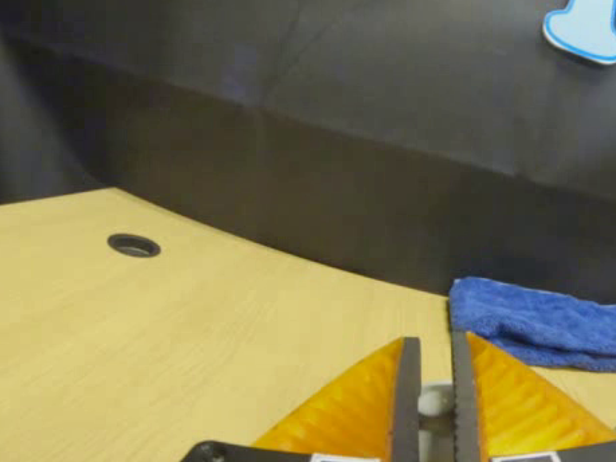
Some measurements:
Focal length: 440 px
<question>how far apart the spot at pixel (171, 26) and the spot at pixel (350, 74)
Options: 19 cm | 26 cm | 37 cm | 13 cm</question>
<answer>26 cm</answer>
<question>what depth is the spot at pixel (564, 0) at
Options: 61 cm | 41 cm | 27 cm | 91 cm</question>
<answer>41 cm</answer>
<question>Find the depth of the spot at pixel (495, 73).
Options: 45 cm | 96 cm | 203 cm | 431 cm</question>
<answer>45 cm</answer>
